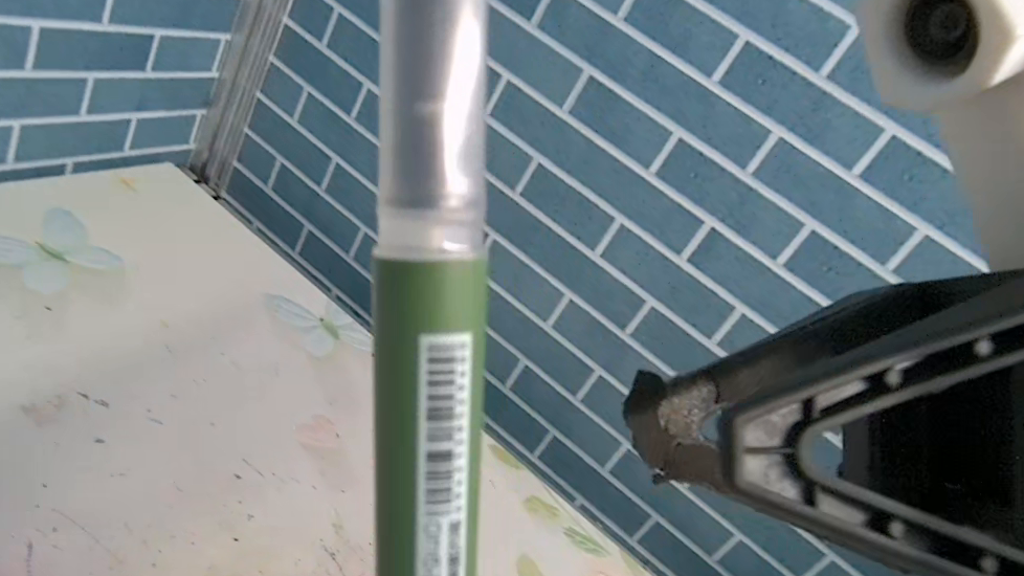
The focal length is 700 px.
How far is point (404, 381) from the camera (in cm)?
6.9
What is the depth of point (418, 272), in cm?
6.7
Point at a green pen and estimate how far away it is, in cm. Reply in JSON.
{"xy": [427, 219], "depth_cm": 6.6}
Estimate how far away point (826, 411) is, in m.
0.137
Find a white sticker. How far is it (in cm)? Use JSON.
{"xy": [441, 350], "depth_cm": 6.8}
